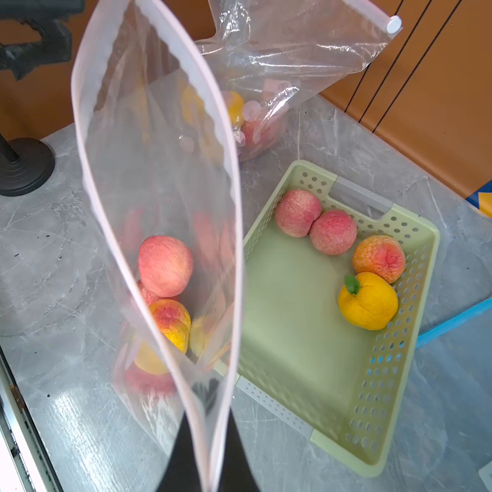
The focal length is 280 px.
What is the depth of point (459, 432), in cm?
33.3
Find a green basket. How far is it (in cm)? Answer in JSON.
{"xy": [324, 371], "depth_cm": 35.6}
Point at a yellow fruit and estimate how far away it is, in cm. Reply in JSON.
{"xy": [368, 296], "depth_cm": 34.2}
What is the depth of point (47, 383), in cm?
34.7
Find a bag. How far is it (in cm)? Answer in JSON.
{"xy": [283, 48], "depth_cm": 35.2}
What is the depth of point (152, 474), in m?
0.31
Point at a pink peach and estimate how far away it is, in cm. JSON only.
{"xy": [333, 231], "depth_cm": 38.6}
